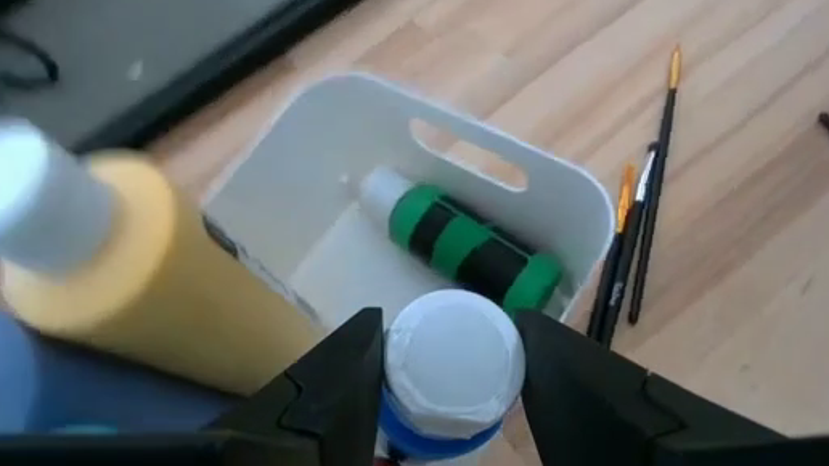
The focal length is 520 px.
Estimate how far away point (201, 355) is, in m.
0.155
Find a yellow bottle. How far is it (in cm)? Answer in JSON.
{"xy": [122, 282], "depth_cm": 12.2}
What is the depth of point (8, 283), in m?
0.126
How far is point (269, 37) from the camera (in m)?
0.328
